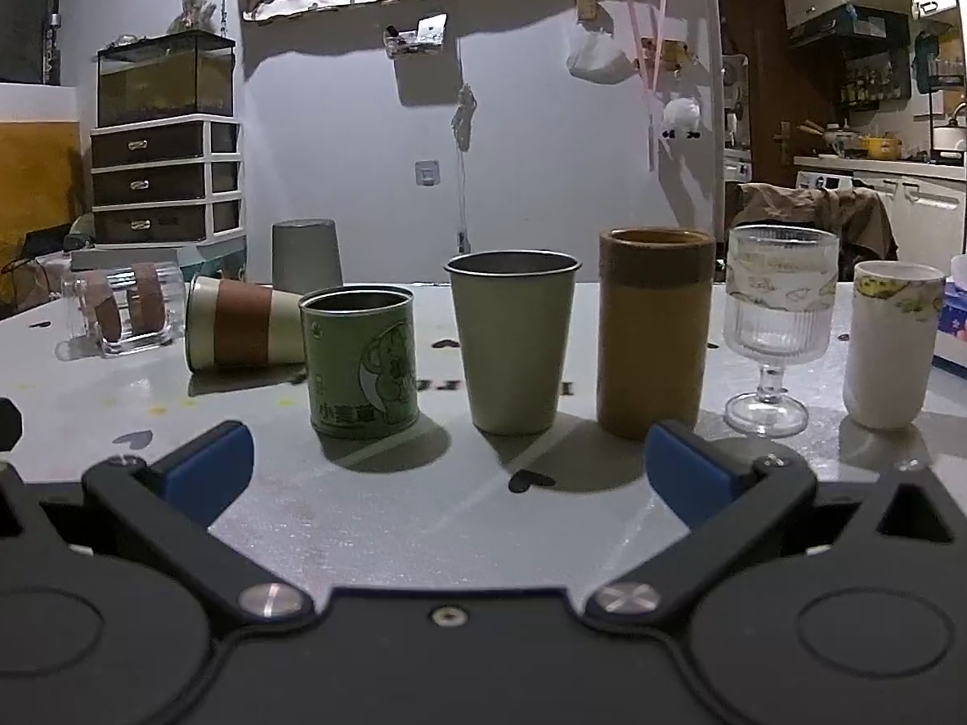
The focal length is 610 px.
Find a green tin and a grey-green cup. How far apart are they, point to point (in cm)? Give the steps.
Green tin: at (360, 370), depth ≈ 35.9 cm
Grey-green cup: at (511, 340), depth ≈ 34.8 cm
Difference across the image ≈ 9.1 cm
Depth difference = 35.9 − 34.8 = 1.1 cm
Distance = √(difference across the image² + depth difference²) = √(9.1² + 1.1²) = 9.2 cm
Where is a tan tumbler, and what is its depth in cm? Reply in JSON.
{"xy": [655, 333], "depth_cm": 33.4}
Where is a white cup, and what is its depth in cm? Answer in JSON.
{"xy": [890, 340], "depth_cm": 29.6}
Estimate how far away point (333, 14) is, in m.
1.337
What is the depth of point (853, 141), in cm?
246.8
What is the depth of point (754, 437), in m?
0.334
